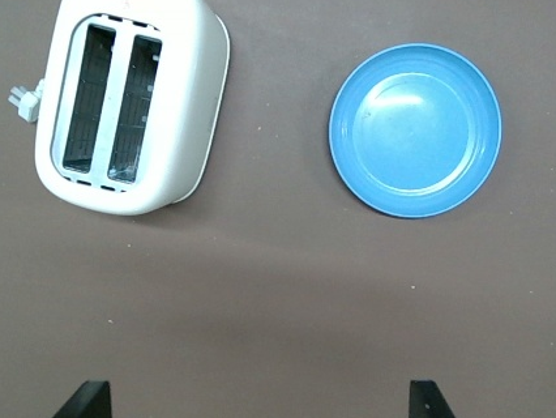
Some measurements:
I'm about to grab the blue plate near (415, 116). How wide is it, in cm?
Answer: 19.6
